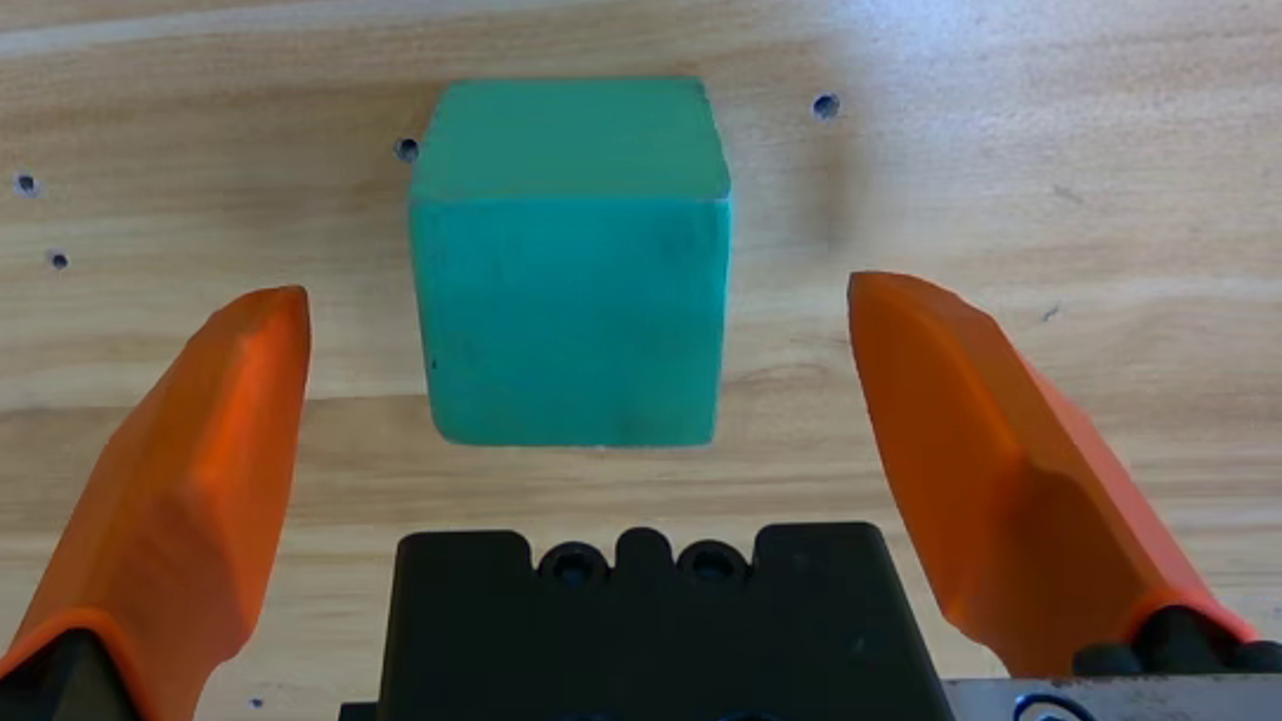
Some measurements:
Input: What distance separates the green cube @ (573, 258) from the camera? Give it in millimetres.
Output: Estimated at 115 mm.
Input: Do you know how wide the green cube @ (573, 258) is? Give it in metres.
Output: I'd say 0.039 m.
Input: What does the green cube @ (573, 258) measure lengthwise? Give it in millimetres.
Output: 55 mm, roughly.
